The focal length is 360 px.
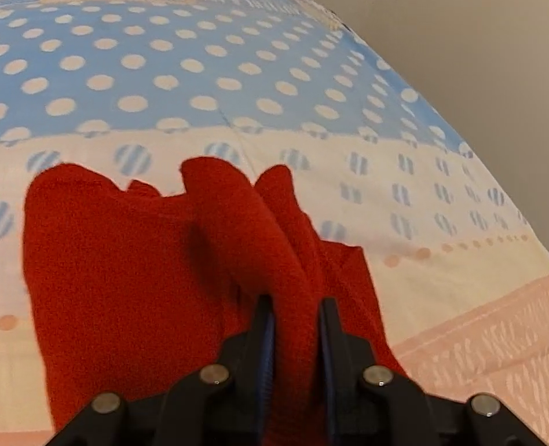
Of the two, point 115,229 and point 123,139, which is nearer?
point 115,229

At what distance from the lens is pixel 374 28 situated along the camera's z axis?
1.61 metres

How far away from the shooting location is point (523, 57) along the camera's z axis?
96.5 centimetres

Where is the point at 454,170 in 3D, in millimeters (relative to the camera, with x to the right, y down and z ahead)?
(239, -70, 427)

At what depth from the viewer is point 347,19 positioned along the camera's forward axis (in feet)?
5.39

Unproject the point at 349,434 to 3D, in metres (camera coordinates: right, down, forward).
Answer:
(0.015, 0.043, 0.062)

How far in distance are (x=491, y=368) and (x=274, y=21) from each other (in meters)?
0.62

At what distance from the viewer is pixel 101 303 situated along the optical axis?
0.453 feet

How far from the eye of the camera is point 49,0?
1.349 ft

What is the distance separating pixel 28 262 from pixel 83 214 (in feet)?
0.13

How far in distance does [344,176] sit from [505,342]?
0.22 m

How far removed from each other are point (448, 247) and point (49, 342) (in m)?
0.33

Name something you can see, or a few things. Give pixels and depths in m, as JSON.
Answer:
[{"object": "bed", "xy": [190, 77], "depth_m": 0.364}, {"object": "red sweater", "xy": [121, 285], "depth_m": 0.145}]

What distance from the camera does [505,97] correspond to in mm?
1084

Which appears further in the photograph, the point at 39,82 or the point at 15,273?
the point at 39,82

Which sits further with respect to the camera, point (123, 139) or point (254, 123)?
point (254, 123)

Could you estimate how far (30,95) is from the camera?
0.900ft

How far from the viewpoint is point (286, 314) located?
0.336 feet
